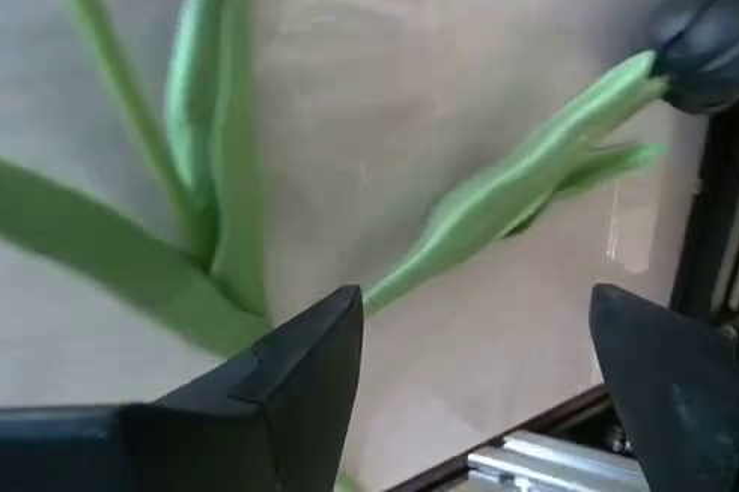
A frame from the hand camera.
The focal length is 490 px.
Q1. Which edge of the photo, right or left, is the green leaf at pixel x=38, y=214 nearer to?
A) left B) right
A1. A

Q2. If the dark bud drifted to the right in the image and the green leaf didn't move, would the two get closer horizontally?
A) no B) yes
A2. A

Q3. If the camera had to face the dark bud squarely, which way would it rotate, left or right?
A) left B) right
A3. B

Q4. Sorting by position in the frame with the highest in the image listed first, which of the dark bud or the green leaf comes first?
A) the green leaf B) the dark bud
A4. B

